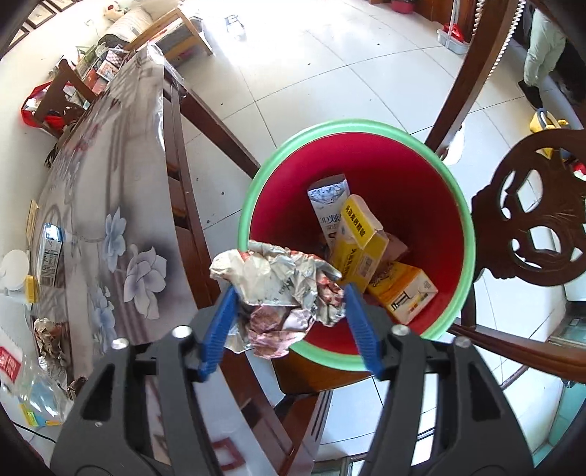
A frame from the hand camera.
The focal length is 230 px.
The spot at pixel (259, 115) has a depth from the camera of 109.9 cm.
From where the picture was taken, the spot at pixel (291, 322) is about 10.9 cm away.
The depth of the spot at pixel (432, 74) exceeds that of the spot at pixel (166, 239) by 70.9 cm.
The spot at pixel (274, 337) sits 10.7 cm from the camera.
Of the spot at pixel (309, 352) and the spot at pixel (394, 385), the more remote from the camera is the spot at pixel (309, 352).
